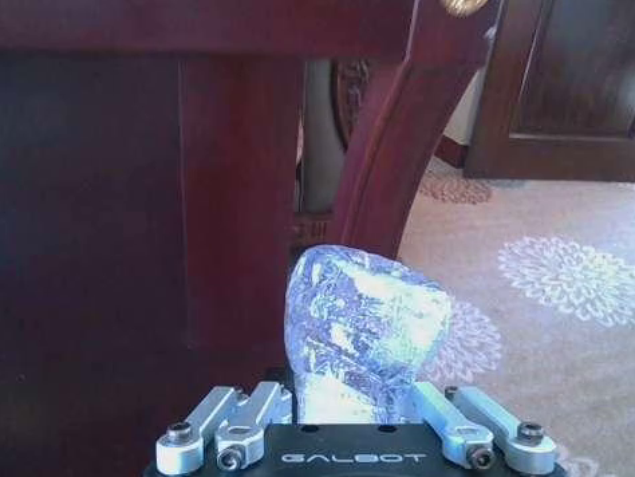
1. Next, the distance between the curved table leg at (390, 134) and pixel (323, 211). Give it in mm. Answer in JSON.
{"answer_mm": 840}
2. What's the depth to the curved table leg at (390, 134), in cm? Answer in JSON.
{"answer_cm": 42.4}
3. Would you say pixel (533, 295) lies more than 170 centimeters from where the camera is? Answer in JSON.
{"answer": false}
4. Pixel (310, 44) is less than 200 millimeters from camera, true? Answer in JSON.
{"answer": false}
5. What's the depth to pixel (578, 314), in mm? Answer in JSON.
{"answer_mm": 1284}
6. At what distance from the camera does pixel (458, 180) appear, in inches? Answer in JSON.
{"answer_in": 78.3}
